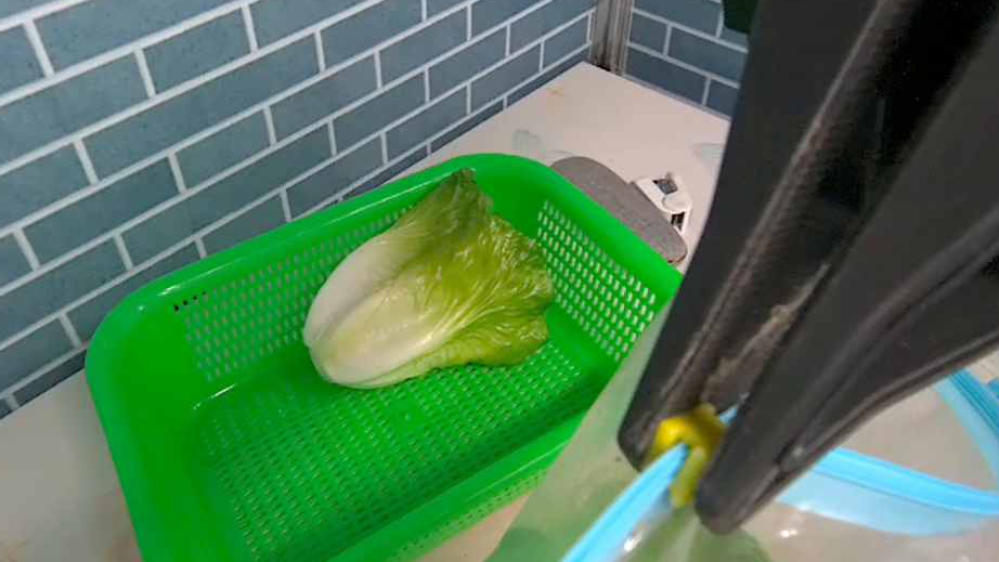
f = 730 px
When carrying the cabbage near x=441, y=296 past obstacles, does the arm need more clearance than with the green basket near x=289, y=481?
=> no
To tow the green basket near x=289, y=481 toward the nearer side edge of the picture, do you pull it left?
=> yes
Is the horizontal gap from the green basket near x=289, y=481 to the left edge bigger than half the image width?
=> no
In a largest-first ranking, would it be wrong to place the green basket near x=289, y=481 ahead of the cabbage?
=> no
